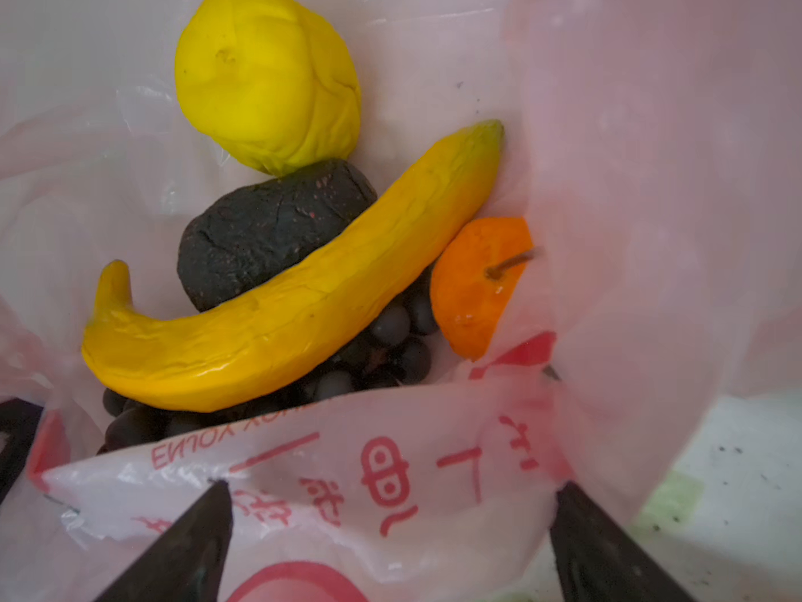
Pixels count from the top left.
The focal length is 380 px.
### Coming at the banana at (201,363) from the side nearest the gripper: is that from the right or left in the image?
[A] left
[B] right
B

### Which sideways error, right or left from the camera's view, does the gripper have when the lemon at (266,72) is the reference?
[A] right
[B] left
A

